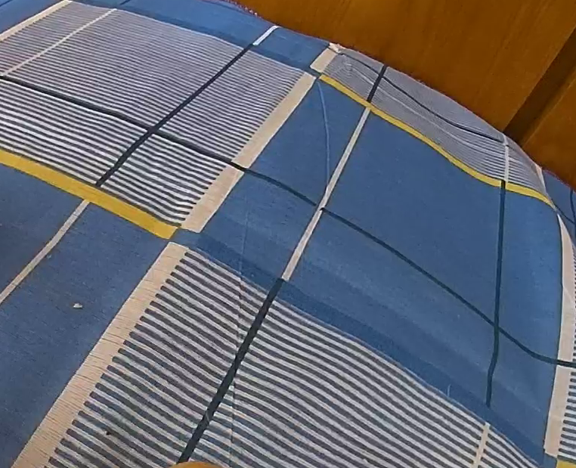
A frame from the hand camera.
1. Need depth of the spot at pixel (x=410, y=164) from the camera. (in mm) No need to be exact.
245
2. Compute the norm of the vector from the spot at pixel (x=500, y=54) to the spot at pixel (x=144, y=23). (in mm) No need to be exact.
244
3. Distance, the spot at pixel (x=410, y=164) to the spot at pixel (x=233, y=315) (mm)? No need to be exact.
144
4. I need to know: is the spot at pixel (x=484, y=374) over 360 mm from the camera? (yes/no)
No
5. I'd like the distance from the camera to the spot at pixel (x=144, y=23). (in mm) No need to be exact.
266
